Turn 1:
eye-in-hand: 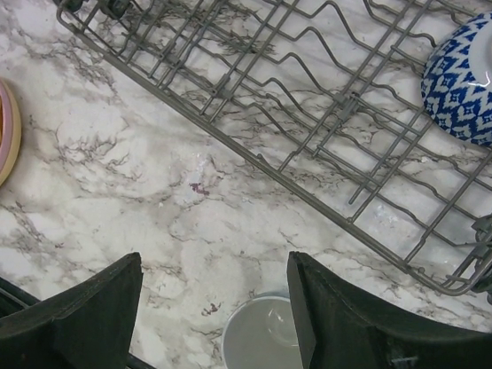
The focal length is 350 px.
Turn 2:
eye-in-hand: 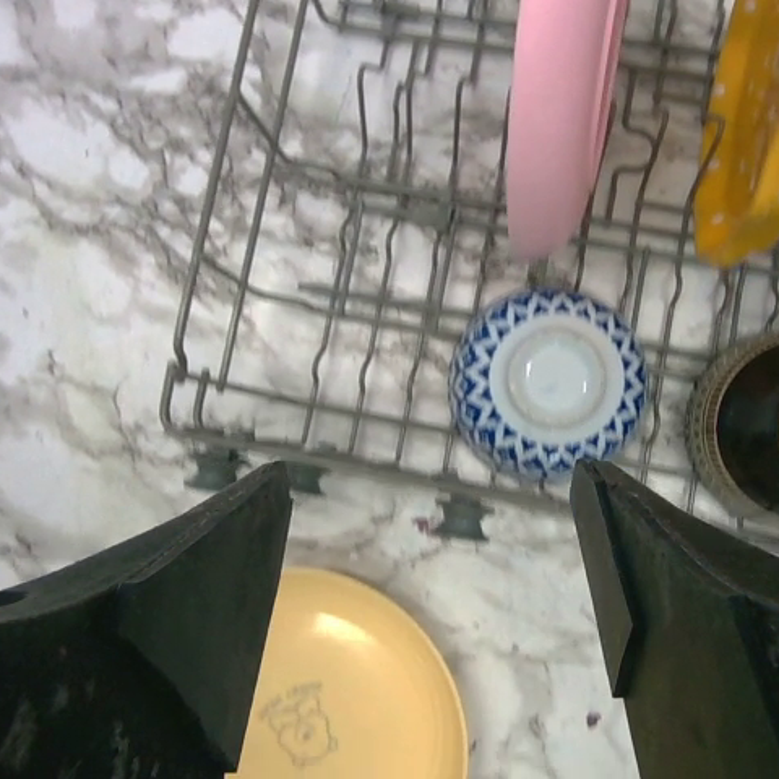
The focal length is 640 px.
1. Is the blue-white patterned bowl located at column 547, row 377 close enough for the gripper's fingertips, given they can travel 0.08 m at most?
No
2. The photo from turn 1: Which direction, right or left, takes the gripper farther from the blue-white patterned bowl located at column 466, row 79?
Left
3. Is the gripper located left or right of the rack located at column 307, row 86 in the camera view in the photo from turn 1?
Left
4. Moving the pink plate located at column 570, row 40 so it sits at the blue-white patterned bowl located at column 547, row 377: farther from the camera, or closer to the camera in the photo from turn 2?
Farther
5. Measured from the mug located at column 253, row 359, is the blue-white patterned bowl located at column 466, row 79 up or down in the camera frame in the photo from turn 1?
Up
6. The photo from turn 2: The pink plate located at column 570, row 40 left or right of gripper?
Right
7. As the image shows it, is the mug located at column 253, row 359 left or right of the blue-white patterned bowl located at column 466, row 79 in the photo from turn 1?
Left
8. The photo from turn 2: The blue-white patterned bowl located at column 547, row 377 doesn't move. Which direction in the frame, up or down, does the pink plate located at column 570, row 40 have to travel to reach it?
Down
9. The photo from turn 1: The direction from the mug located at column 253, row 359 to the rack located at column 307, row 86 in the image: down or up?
Up
